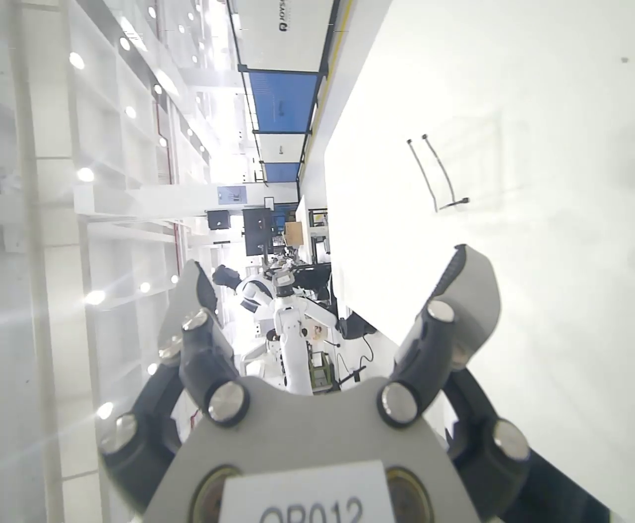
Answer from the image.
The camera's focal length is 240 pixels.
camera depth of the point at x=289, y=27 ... 2.16 metres
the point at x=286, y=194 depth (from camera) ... 5.67 metres
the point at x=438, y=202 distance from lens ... 0.29 metres
